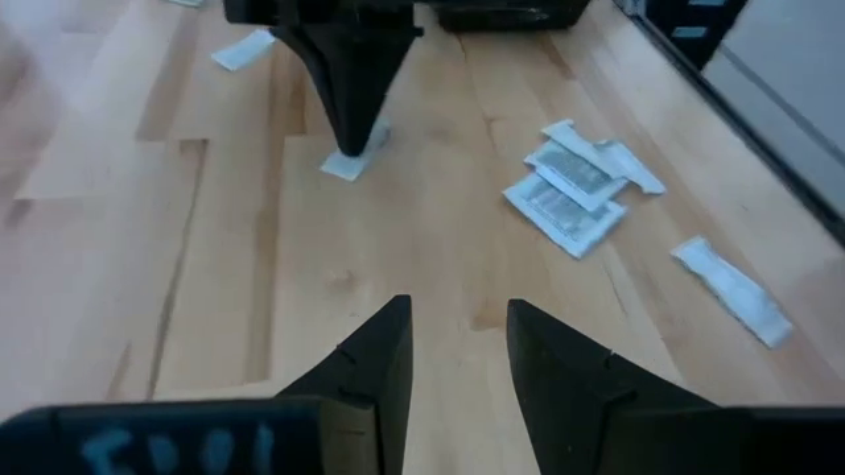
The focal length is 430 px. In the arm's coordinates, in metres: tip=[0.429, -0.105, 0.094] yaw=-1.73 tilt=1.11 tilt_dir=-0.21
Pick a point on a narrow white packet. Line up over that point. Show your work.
Narrow white packet: at (746, 301)
Spot straight below the gripper: (432, 427)
Gap right in the image ≈ 0.161 m
Gap up in the image ≈ 0.065 m
Image right, in the arm's axes = (cos(yaw), sin(yaw)) = (cos(-1.73), sin(-1.73)) = (-0.159, -0.987)
Image up, in the arm's axes = (-sin(yaw), cos(yaw)) = (0.987, -0.159)
Move = gap right * image right + gap up * image up = 0.161 * (-0.159, -0.987) + 0.065 * (0.987, -0.159) = (0.039, -0.169) m
Goal = tip + move = (0.429, -0.105) + (0.039, -0.169) = (0.468, -0.274) m
Length of the move = sqrt(0.039^2 + (-0.169)^2) = 0.173 m
Lined up before the move (within 0.02 m)? 0.173 >= 0.02, so no
